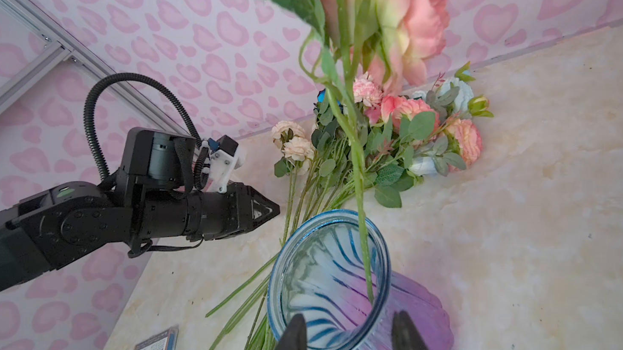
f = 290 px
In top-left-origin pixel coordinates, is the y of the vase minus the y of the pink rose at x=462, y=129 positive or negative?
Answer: positive
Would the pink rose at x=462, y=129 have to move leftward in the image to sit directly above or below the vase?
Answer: yes
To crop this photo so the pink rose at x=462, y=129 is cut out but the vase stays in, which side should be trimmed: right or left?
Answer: right
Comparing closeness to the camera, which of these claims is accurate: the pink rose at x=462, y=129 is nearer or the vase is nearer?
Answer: the vase is nearer
